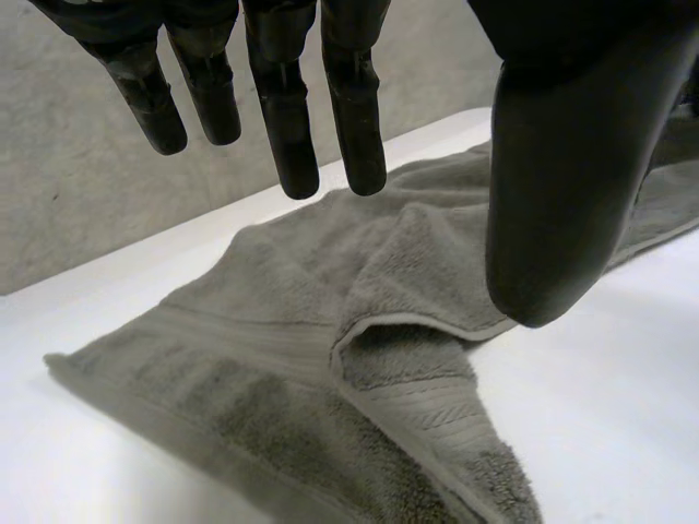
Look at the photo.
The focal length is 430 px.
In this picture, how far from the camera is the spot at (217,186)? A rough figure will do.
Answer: About 72 centimetres.
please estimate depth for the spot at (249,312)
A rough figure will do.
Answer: About 33 centimetres.
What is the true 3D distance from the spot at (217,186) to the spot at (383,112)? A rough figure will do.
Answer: About 39 centimetres.
